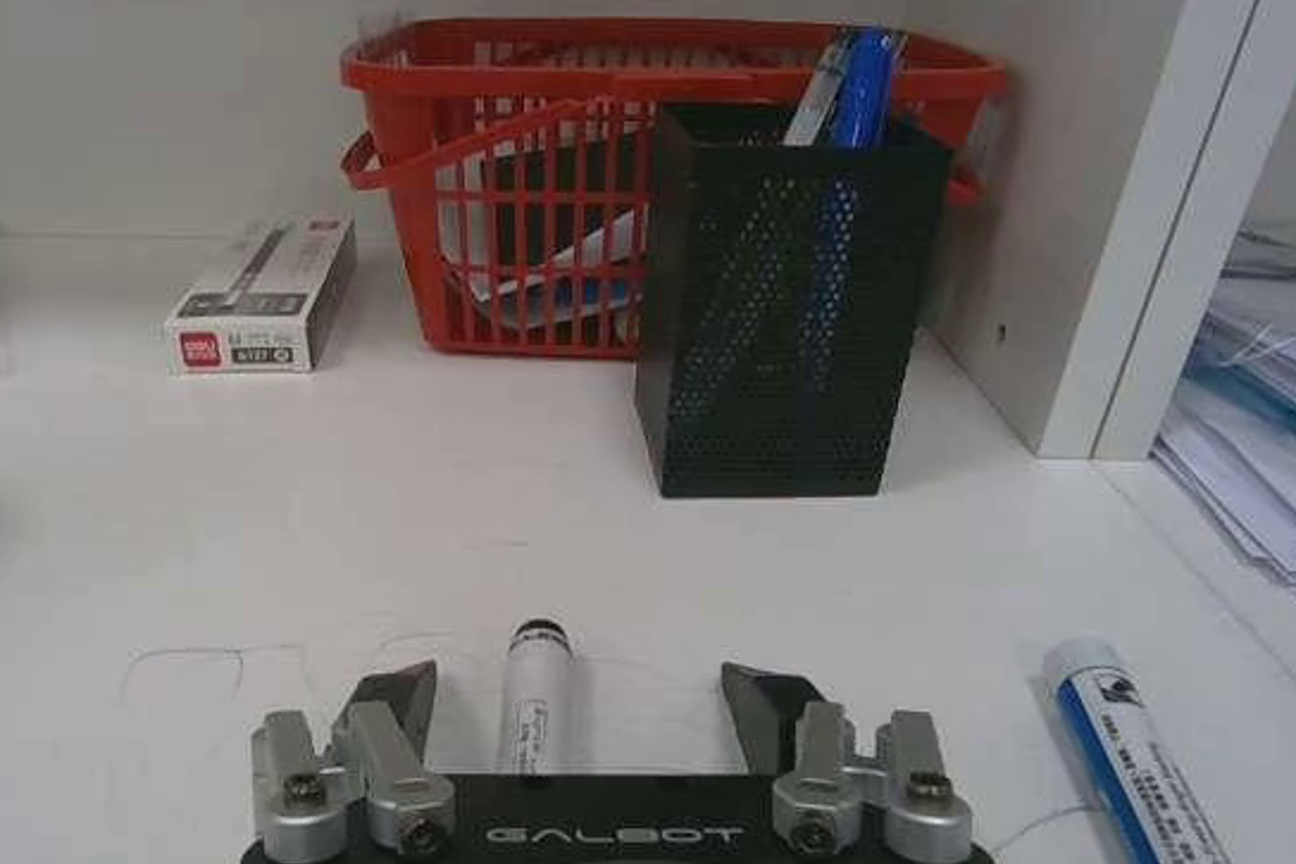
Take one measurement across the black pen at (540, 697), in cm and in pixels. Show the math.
True span ≈ 1.7 cm
Edges: (504, 695), (575, 699)
Apparent span = sqrt((575 - 504)^2 + (699 - 695)^2) = 71 px
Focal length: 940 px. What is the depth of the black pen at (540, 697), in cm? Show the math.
Distance from the camera = focal length * true span / apparent span = 940 * 1.7 / 71 = 22.5 cm
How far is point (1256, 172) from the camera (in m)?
0.271
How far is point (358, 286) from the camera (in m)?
0.467
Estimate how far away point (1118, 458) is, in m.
0.323
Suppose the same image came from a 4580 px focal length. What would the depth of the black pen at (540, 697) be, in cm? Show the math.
Distance from the camera = focal length * true span / apparent span = 4580 * 1.7 / 71 = 109.7 cm
